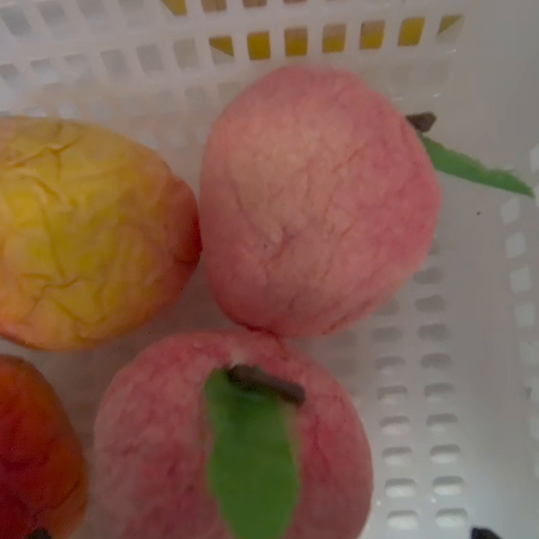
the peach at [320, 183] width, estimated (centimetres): 5.8
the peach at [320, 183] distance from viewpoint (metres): 0.090
